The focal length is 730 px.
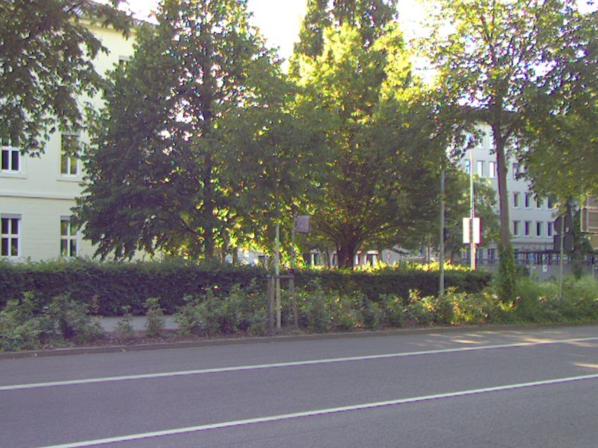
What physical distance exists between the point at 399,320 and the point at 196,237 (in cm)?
837

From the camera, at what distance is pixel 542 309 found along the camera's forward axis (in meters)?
22.9

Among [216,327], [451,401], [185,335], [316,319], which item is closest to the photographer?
[451,401]

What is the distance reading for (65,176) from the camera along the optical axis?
34.6 m

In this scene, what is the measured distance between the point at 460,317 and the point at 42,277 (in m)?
11.2

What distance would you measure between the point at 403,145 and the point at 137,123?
872 centimetres

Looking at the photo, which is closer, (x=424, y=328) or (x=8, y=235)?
(x=424, y=328)

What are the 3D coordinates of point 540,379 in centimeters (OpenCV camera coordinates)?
(295, 189, 990)

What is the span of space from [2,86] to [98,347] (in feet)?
18.0

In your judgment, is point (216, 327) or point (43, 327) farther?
point (216, 327)

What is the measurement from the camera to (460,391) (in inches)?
343

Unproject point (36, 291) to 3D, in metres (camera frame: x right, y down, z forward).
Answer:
(-6.92, 1.70, 18.54)

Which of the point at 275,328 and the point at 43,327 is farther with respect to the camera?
the point at 275,328

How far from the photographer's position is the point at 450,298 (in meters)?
20.5

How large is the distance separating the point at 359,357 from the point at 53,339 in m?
5.52

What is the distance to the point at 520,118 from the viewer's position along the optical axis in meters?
21.0

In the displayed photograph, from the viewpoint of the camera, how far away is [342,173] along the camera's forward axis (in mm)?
28656

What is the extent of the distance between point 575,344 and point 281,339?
5.33 meters

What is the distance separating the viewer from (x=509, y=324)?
19941mm

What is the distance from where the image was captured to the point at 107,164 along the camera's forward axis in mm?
26541

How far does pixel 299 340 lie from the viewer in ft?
48.5

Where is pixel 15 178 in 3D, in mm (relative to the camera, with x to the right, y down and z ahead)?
(-13338, -2118, 32972)

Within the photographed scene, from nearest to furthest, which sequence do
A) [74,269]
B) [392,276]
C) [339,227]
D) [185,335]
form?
[185,335] → [74,269] → [392,276] → [339,227]
